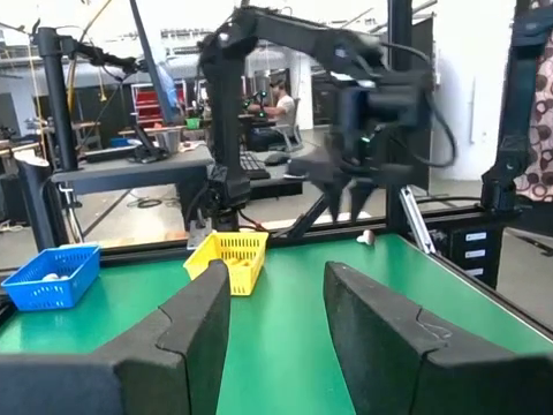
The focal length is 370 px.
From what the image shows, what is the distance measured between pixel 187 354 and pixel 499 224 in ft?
3.05

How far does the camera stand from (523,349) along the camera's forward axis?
0.45m

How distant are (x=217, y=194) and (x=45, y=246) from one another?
1.26m

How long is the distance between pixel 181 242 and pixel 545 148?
260.2 centimetres

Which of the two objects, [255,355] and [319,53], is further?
[319,53]

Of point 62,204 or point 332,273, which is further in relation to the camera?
point 62,204

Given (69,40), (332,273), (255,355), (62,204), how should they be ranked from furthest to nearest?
(62,204)
(69,40)
(255,355)
(332,273)

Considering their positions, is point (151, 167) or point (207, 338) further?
point (151, 167)

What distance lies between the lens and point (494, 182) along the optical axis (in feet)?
2.77

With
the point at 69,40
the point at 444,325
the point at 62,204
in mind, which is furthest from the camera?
the point at 62,204

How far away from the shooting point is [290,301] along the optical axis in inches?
22.54

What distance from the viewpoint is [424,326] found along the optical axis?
0.07 meters

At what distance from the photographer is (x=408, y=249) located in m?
0.74

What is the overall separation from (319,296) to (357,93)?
0.990 feet

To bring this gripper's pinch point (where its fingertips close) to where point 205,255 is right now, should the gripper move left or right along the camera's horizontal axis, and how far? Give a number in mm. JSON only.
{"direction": "left", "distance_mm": 128}

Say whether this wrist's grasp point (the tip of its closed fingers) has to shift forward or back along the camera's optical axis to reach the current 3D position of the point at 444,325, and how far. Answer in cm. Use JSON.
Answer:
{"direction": "back", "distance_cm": 4.0}

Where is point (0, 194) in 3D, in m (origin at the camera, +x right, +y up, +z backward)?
(-2.673, 0.129, -3.373)

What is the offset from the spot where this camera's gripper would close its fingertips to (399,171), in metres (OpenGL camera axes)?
(0.160, 0.068, -0.398)

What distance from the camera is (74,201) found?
1.09 m

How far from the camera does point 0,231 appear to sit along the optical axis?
3.47 m

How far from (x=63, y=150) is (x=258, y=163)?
0.61 metres

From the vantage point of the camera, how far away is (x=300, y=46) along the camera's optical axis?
1.801 feet

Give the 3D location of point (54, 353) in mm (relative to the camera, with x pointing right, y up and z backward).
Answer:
(-295, -194, -468)

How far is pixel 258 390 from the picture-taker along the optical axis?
1.306ft

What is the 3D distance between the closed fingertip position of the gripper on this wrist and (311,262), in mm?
599

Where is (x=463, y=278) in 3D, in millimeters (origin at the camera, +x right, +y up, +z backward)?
(295, -113, -615)

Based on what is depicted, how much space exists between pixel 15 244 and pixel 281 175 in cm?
320.6
